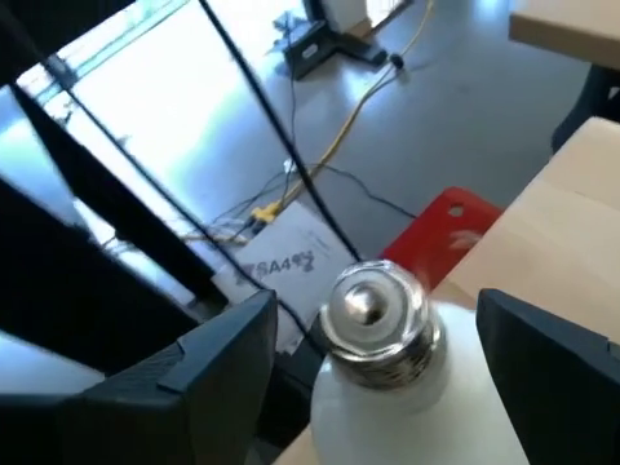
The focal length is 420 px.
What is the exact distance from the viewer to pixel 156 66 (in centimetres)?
238.9

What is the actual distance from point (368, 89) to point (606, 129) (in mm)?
1453

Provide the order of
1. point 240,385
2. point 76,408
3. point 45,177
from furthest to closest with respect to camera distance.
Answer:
1. point 45,177
2. point 240,385
3. point 76,408

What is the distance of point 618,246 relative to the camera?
19.3cm

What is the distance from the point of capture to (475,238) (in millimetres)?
314

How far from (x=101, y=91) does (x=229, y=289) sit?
6.405ft

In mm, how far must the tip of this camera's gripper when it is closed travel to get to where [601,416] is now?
55

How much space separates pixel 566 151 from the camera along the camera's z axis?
0.233 metres

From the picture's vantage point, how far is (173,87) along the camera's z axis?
7.144ft

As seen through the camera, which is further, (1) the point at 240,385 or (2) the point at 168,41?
(2) the point at 168,41

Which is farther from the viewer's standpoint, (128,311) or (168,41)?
(168,41)

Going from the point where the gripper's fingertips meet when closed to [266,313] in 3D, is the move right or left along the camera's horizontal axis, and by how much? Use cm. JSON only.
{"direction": "left", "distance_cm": 2.9}

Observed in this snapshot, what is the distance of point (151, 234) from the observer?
98.6 cm

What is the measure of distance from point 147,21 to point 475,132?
2.283m

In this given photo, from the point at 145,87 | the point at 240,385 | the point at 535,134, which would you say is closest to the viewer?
the point at 240,385

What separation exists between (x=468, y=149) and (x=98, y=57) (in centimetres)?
245.9

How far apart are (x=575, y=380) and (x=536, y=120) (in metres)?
1.369

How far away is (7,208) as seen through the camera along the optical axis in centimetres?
24.0

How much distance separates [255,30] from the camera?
217.1cm

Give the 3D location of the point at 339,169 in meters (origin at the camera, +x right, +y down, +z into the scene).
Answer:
(0.100, -0.209, 1.402)

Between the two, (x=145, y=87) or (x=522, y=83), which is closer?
(x=522, y=83)

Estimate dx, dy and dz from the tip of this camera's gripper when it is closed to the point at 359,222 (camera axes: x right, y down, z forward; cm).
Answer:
(13.1, -4.9, 113.3)

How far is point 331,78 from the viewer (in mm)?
1735

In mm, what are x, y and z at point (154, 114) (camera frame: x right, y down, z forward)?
(-749, -573, 2098)

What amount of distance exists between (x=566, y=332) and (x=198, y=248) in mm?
1384

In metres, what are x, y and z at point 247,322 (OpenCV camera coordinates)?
(-0.012, 0.018, 0.084)

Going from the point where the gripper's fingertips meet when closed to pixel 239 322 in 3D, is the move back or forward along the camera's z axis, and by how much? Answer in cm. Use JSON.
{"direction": "back", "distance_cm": 2.4}
